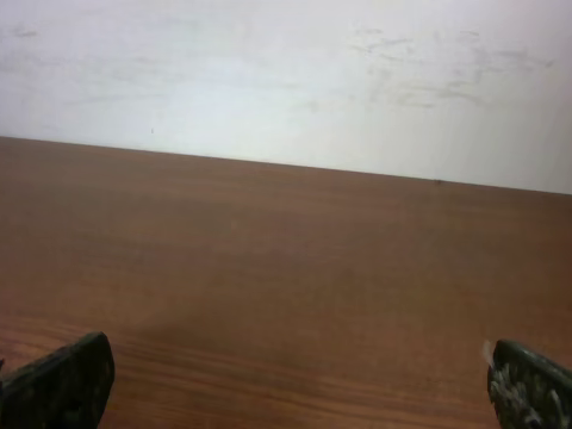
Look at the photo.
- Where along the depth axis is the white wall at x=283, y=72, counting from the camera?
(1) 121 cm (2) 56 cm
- (2) 56 cm
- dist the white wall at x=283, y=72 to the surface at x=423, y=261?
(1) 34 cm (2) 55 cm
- (1) 34 cm
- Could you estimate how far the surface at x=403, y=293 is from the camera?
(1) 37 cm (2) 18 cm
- (1) 37 cm
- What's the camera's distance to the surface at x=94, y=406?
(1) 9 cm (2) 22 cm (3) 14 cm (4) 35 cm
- (1) 9 cm
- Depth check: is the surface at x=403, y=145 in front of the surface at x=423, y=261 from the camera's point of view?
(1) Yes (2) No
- (2) No
